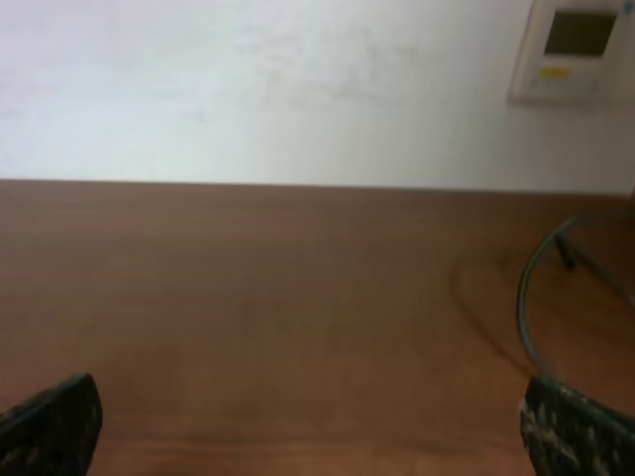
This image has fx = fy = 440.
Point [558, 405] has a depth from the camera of 3.2 inches.
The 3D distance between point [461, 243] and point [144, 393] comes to 15.0 inches.
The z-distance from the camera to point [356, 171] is 25.2 inches.
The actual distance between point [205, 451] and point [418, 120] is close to 19.3 inches.
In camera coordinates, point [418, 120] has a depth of 23.9 inches.
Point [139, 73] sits 21.6 inches from the camera.
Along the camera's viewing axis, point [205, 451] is 11.1 inches out.
